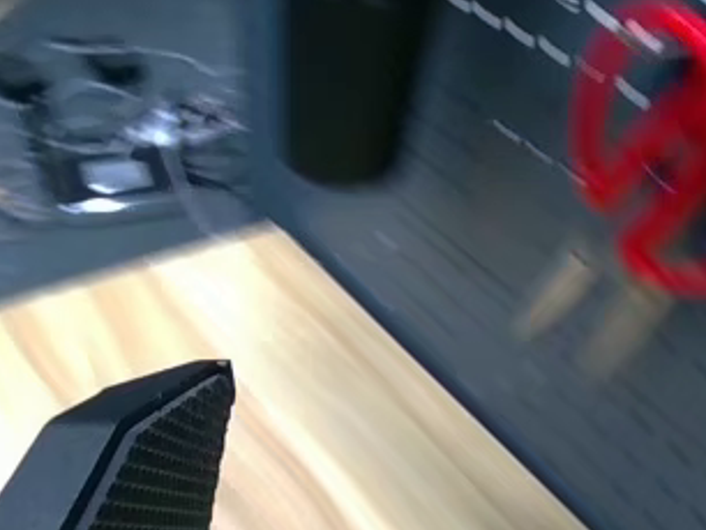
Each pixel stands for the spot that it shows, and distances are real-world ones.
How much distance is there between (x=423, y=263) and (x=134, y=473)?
45.1 centimetres

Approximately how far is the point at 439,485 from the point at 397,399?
0.069 metres

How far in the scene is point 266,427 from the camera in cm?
52.7

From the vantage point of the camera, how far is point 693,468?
372 millimetres

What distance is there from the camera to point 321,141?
38.9 cm

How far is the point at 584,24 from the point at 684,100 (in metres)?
0.073

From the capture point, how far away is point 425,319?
0.543 metres

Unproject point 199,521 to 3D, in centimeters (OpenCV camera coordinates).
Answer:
(-1.6, 2.7, 9.5)

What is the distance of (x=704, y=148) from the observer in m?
0.277

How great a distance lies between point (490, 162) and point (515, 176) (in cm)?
1.8

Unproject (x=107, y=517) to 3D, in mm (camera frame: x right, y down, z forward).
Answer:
(-19, 20, 72)

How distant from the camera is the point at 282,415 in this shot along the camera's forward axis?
1.751ft

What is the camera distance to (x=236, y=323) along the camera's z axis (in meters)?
0.607

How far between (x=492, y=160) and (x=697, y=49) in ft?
0.532

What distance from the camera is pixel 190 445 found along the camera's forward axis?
0.301 feet

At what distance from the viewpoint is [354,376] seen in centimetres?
56.2

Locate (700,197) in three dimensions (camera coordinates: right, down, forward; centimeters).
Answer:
(11.4, -2.3, 29.2)

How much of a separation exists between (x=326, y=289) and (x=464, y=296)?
0.538ft
